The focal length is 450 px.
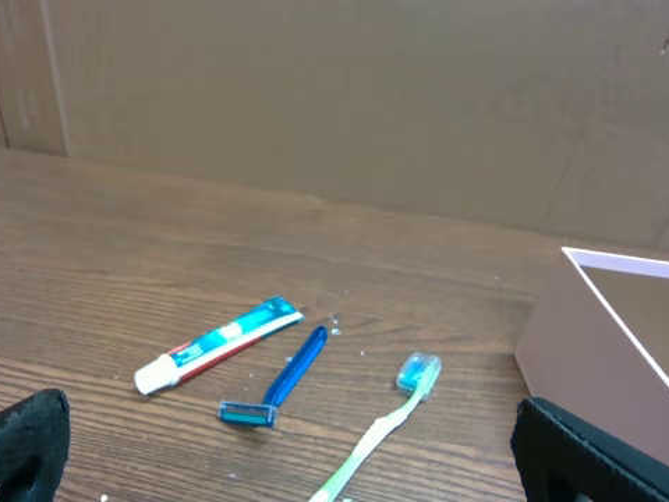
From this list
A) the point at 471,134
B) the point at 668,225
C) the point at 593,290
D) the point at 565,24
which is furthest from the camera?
the point at 668,225

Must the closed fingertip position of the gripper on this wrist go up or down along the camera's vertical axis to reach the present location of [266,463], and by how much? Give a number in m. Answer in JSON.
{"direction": "down", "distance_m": 0.092}

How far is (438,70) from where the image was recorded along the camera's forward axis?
527 millimetres

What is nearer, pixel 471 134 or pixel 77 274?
pixel 77 274

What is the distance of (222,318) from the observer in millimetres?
370

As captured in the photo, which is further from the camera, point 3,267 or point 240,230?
point 240,230

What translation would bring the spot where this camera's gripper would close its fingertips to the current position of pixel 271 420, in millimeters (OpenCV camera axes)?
(-31, 72, 185)

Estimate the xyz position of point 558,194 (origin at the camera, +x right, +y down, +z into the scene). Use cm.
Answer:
(27.9, -7.1, 59.2)

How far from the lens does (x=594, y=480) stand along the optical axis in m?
0.075

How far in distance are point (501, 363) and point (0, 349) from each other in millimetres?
380

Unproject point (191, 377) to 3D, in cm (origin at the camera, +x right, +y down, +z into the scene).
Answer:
(-10.1, 8.9, 31.0)

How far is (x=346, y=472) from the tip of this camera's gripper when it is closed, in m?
0.195

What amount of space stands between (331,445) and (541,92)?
0.456 metres

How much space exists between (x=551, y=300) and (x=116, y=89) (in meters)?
0.555

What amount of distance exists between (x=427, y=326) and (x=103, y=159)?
0.505 m

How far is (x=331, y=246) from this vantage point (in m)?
0.506

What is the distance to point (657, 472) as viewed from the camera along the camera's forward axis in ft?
0.222

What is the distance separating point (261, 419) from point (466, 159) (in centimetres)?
42.5

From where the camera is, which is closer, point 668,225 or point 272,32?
point 272,32

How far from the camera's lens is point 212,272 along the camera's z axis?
42.6cm

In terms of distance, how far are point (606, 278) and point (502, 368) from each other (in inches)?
3.99

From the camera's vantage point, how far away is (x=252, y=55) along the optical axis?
534mm

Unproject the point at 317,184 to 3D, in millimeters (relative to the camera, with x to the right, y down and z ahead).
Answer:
(-25, -89, 612)

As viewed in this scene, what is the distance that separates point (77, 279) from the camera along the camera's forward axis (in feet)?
1.264

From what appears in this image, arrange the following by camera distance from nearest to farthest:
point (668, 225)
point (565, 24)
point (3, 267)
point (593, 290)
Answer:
point (593, 290) < point (3, 267) < point (565, 24) < point (668, 225)

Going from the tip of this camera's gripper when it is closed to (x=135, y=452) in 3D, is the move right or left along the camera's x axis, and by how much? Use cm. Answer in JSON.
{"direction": "left", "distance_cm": 10.7}

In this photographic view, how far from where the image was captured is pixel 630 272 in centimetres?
34.2
